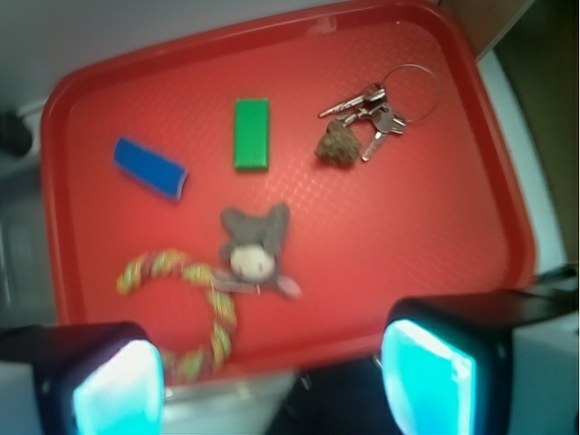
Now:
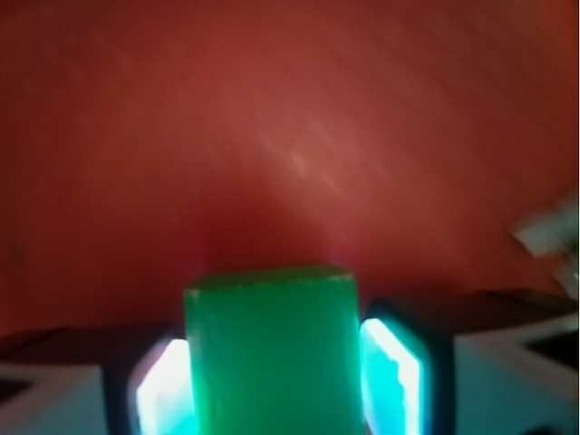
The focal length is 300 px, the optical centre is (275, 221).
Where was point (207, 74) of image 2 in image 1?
[242, 65]
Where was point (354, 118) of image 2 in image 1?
[283, 76]
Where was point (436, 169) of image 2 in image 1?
[308, 90]
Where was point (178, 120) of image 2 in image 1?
[233, 77]
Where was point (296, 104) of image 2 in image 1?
[266, 73]
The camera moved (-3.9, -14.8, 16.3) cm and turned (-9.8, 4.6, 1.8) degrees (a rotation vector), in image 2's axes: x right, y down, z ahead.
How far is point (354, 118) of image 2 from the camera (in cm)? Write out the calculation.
In image 1: (283, 76)
Lens distortion: small
Corrected for the turn = (283, 76) rotated by (9.8, -4.6, -1.8) degrees = (252, 6)
Disparity in y = 6 - 118 = -112 px
Pixels from centre = 6 - 221 = -215 px
Depth = (focal length * move down - pixels from centre * move ahead) / disparity = (300 * (-14.8) - (-215) * 16.3) / (-112) = (-4440 - (-3504.5)) / (-112) = -935.5 / (-112) = 8.4 cm
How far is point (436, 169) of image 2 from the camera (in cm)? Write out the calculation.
In image 1: (308, 90)
Lens distortion: small
Corrected for the turn = (308, 90) rotated by (9.8, -4.6, -1.8) degrees = (280, 23)
Disparity in x = 280 - 436 = -156 px
Pixels from centre = 280 - 275 = 5 px
Depth = (focal length * move right - pixels from centre * move ahead) / disparity = (300 * (-3.9) - 5 * 16.3) / (-156) = (-1170 - 81.5) / (-156) = -1251.5 / (-156) = 8.0 cm
